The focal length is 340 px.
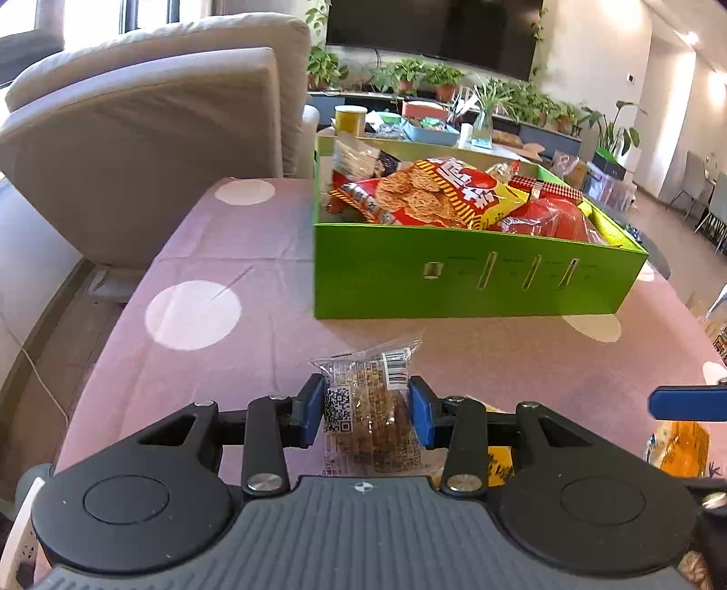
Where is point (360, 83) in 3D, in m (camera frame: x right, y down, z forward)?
(-0.023, -1.545, 2.038)

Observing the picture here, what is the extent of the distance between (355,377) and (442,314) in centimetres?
11.1

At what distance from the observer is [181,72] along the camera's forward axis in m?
0.30

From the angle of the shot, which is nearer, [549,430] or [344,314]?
[549,430]

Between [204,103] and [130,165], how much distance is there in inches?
6.85

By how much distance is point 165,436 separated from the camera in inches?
3.03

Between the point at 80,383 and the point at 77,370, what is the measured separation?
0.170ft

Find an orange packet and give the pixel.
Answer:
(681, 449)

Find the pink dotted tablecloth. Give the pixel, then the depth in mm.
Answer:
(227, 236), 288 mm

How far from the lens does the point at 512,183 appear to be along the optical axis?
0.889 ft

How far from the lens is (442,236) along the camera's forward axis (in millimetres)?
190

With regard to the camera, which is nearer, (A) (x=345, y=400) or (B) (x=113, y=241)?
(A) (x=345, y=400)

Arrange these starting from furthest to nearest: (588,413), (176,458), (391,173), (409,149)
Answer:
(409,149)
(391,173)
(588,413)
(176,458)

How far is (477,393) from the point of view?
18.7cm

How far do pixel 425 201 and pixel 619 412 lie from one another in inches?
7.99

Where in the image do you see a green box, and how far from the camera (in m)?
(467, 281), 0.214 m

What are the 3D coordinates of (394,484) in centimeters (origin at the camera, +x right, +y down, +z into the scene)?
(0.6, 3.6, 6.0)

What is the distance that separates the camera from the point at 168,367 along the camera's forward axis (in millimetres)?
177

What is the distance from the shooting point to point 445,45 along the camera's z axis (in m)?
1.87

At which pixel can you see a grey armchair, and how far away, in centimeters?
[150, 131], 35.9 centimeters

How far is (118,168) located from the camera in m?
0.40
